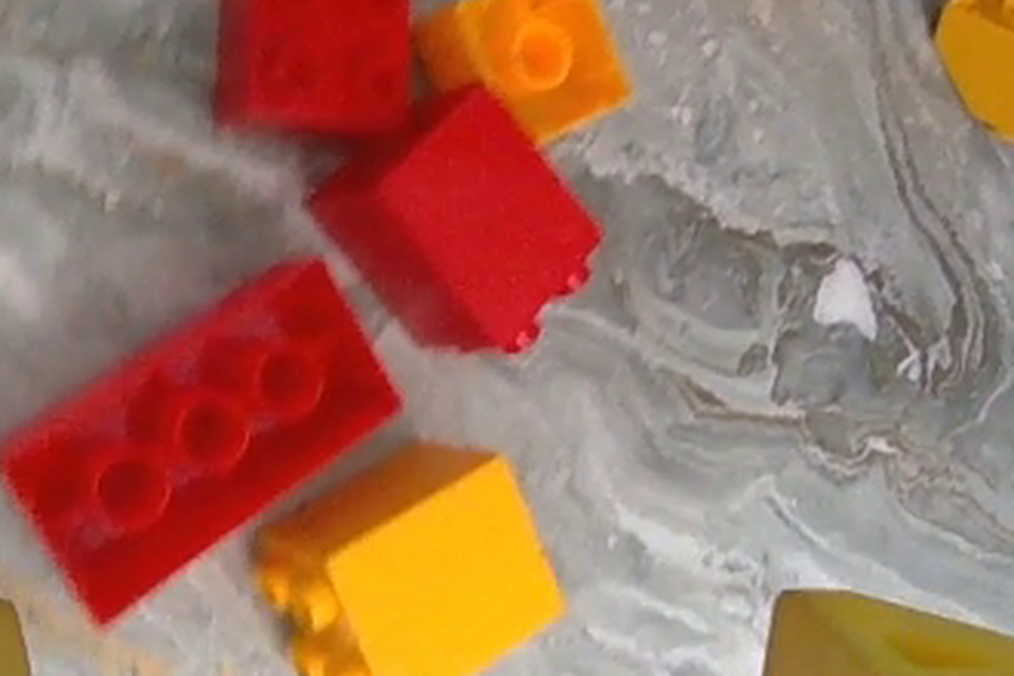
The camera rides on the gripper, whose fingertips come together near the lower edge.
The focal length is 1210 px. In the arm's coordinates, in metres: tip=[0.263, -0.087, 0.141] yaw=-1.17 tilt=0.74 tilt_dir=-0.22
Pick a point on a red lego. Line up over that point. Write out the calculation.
Red lego: at (231, 407)
Where the gripper would land: (68, 514)
Gap right in the picture ≈ 0.026 m
Gap up in the picture ≈ 0.017 m
Picture right, in the arm's axes = (cos(yaw), sin(yaw)) = (cos(-1.17), sin(-1.17)) = (0.390, -0.921)
Picture up, in the arm's axes = (-sin(yaw), cos(yaw)) = (0.921, 0.390)
Move = gap right × picture right + gap up × picture up = 0.026 × (0.390, -0.921) + 0.017 × (0.921, 0.390) = (0.026, -0.017) m
Goal = tip + move = (0.263, -0.087) + (0.026, -0.017) = (0.289, -0.104) m
Length of the move = √(0.026² + (-0.017)²) = 0.031 m
Lined up before the move (within 0.02 m)? 0.031 ≥ 0.02, so no
